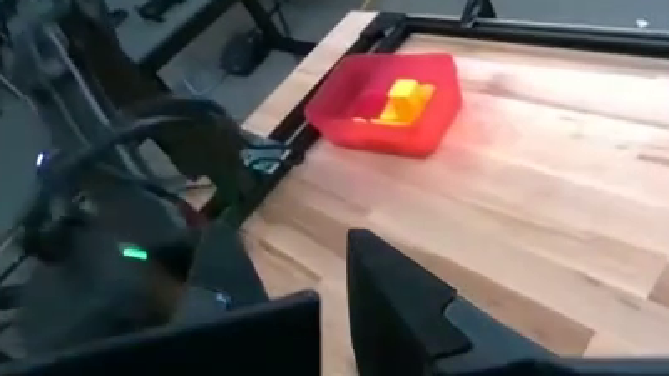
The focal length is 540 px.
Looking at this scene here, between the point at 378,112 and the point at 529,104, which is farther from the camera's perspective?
the point at 378,112

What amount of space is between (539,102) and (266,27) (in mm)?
2328

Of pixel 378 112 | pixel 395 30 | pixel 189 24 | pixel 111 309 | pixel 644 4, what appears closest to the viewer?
pixel 111 309

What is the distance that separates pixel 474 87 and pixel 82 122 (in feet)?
1.67

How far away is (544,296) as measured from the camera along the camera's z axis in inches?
19.72

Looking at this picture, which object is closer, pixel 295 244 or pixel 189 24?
pixel 295 244

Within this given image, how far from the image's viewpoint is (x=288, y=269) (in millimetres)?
666

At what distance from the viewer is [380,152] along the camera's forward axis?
2.372ft

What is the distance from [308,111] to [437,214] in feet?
0.79

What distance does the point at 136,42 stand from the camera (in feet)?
3.39

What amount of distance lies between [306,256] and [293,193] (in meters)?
0.12

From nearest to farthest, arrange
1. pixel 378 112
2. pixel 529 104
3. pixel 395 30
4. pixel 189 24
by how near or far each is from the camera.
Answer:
pixel 529 104, pixel 378 112, pixel 395 30, pixel 189 24

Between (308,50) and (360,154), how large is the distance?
6.732ft

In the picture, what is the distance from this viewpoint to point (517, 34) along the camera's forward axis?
0.73 metres

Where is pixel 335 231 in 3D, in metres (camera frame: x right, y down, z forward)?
(0.000, 0.052, 0.669)

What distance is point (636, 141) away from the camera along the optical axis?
558mm

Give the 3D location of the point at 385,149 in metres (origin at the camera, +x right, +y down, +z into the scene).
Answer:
(0.065, -0.050, 0.704)

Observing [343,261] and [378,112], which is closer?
[343,261]

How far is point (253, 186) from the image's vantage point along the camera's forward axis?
770 millimetres

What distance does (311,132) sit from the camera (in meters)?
0.81

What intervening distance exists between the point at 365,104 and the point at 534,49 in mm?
238

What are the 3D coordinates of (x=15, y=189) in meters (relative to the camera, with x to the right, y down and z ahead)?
(-0.636, 0.004, 1.046)

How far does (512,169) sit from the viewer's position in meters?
0.61
